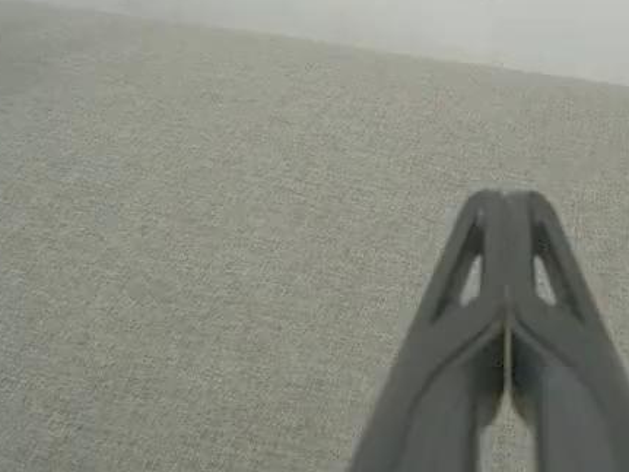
The camera is separated from the point at column 275, row 160 by 39.7 cm.
Between the point at column 32, row 85 and the point at column 60, row 86, the distance is 1.5 cm.
The range from the camera to the point at column 346, row 180 is 37.8 cm.
